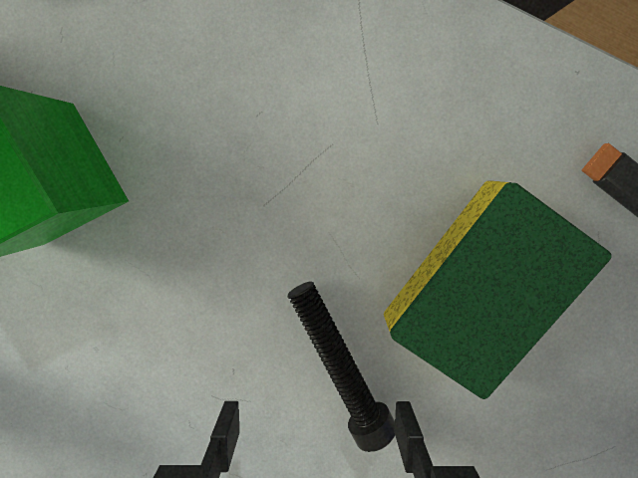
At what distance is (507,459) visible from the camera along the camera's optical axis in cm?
22.3

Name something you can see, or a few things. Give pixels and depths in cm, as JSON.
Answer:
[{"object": "sponge", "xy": [493, 287], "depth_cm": 17.3}, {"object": "bolt", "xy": [343, 371], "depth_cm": 19.4}, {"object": "plug", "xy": [615, 175], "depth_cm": 18.1}, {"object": "block", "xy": [48, 171], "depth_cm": 15.2}]

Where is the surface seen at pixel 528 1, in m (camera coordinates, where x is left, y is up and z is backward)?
(-0.382, 0.433, -0.679)

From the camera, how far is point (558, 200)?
193 millimetres

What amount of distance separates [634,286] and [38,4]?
0.338 meters

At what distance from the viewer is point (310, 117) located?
189 mm

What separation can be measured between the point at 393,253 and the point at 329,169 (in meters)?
0.056

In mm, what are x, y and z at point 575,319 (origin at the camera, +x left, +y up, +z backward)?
(-141, -44, -205)

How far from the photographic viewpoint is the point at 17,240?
16.0cm

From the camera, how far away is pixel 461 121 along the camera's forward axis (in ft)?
0.615

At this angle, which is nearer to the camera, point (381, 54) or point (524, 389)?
point (381, 54)

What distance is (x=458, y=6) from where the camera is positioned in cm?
17.7

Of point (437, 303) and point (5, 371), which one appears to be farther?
point (5, 371)

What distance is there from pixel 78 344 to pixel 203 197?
116 millimetres

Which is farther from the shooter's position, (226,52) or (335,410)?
(335,410)

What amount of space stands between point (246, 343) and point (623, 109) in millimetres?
230

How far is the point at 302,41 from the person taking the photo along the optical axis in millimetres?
182

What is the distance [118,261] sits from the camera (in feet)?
0.679
